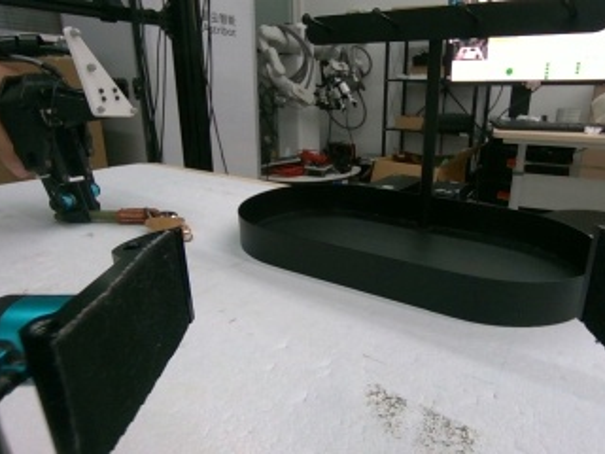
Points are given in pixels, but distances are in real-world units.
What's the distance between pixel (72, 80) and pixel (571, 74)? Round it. 6 feet
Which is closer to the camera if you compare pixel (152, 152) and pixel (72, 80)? pixel (152, 152)
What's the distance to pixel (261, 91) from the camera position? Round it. 10 feet
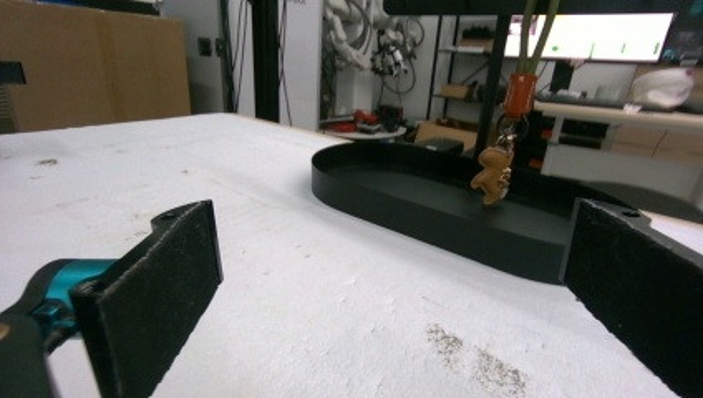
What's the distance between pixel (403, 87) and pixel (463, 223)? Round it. 11 feet
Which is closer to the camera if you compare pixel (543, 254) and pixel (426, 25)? pixel (543, 254)
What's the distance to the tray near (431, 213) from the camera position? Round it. 1 foot
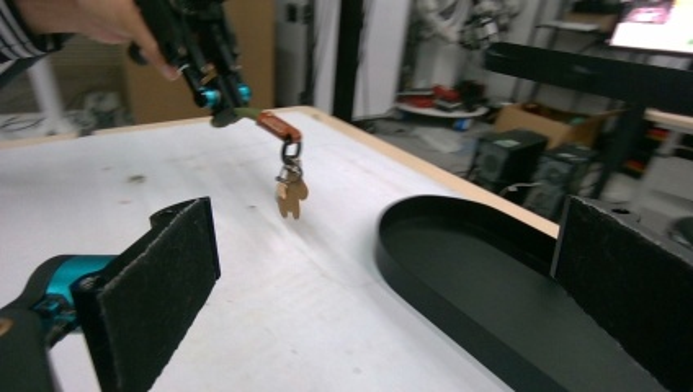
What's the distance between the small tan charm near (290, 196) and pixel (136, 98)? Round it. 6 feet
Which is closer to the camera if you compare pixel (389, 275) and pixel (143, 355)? pixel (143, 355)
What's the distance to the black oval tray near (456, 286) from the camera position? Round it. 1 foot
